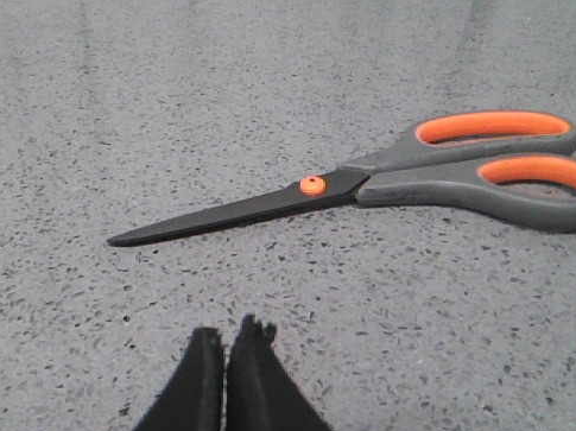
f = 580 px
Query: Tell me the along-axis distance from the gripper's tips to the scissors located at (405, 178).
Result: 120 millimetres or so.
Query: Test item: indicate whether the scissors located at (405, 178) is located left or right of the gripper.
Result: That's right.
